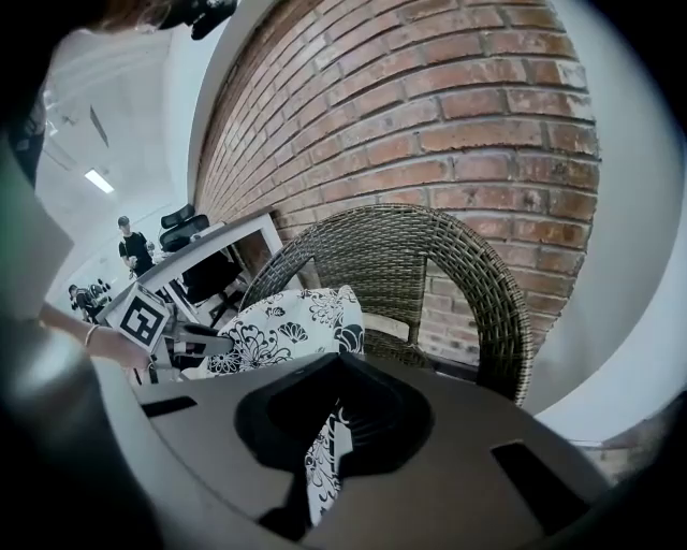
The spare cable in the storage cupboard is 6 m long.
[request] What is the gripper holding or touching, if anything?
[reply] Possibly the black-and-white floral fabric; contact isn't clear
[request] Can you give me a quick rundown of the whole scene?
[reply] It's a fisheye view of a room with a woven wicker chair in front of a red brick wall, and a black-and-white floral fabric over the seat area. On the left, an arm reaches in near a square black-and-white marker. Further back there's a person in dark clothes, a black office chair and a ceiling light.
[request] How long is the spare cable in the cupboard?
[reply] 6 m
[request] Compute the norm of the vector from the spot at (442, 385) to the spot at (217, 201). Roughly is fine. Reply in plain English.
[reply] Straight-line distance, the spot at (442, 385) to the spot at (217, 201): 70 inches.
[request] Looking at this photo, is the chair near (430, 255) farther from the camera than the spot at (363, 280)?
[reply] No.
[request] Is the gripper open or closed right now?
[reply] I can't tell for sure, since the fingertips aren't clearly visible in this view.
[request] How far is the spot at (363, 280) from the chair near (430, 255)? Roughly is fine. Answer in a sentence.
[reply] The segment joining the spot at (363, 280) and the chair near (430, 255) has a length of 7 inches.
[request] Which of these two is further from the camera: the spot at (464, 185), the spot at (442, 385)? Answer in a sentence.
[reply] Of the two, the spot at (464, 185) and the spot at (442, 385), the farther is the spot at (464, 185).
